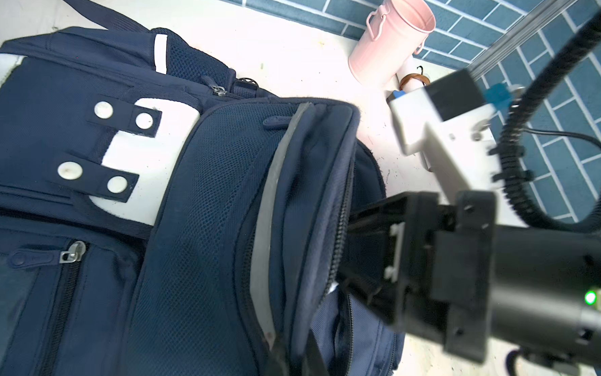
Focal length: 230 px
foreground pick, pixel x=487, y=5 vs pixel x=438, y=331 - pixel x=438, y=331
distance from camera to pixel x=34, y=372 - 0.132 m
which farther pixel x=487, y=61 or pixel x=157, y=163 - pixel x=487, y=61
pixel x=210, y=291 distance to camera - 0.128 m
